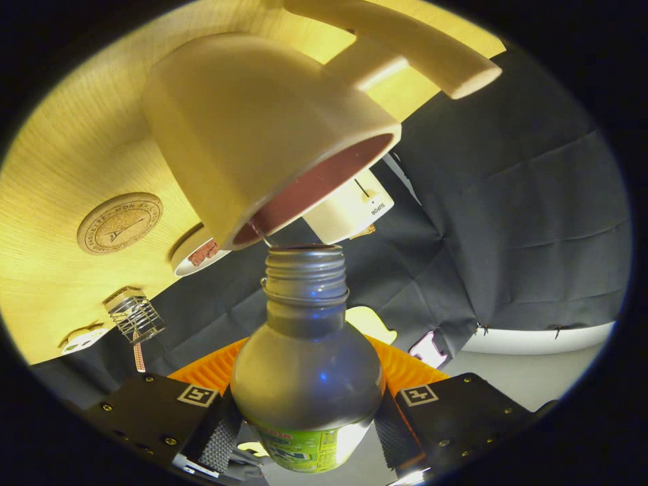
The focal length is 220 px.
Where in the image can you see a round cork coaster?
[119,223]

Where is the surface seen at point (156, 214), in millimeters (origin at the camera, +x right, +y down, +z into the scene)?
(-151, -31, 158)

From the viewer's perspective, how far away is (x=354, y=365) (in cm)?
7.3

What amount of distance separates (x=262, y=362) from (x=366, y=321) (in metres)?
0.797

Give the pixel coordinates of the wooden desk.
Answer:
(55, 223)

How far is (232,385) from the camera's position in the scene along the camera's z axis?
0.073 m

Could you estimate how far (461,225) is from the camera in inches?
34.83

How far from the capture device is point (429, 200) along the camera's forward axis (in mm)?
938

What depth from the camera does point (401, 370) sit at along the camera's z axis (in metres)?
0.087

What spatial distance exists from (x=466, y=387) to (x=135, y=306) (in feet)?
1.397

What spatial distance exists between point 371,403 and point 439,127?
0.929 metres

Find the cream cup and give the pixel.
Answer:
[257,128]

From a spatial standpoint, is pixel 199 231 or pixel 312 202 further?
pixel 199 231

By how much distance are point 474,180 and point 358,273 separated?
2.094 feet

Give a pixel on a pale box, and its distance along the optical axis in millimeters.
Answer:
[349,210], 393 millimeters

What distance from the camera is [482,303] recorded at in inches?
40.30

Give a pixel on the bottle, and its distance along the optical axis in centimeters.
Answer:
(306, 352), 7.2 centimeters

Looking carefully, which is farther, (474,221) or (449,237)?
(449,237)

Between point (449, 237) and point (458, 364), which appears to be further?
point (458, 364)

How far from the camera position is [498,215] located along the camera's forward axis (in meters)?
0.694

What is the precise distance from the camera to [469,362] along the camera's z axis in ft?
6.256

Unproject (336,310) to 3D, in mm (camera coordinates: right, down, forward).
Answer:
(5, 29, 80)
